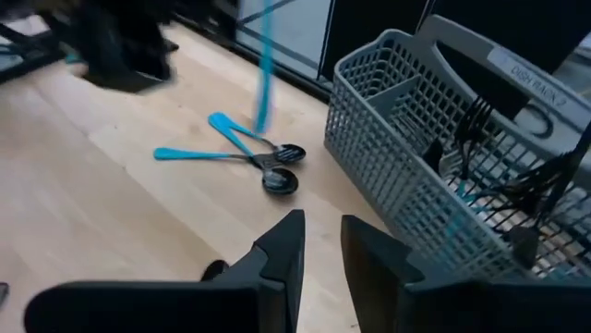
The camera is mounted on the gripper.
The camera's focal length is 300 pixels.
Prompt: Estimate the camera's range to the surface at column 230, row 26.
A) 44.2 centimeters
B) 27.6 centimeters
C) 113.7 centimeters
D) 70.9 centimeters
Response: B) 27.6 centimeters

Prompt: Which of the two, the surface at column 95, row 111 or the surface at column 371, row 233, is further from the camera?
A) the surface at column 95, row 111
B) the surface at column 371, row 233
Response: A) the surface at column 95, row 111

Prompt: the surface at column 188, row 87 further from lens than the surface at column 458, row 120
A) Yes
B) No
Response: A) Yes

Prompt: Which lies at the greater depth: the surface at column 11, row 228 or the surface at column 54, row 100?
A) the surface at column 54, row 100
B) the surface at column 11, row 228
Response: A) the surface at column 54, row 100

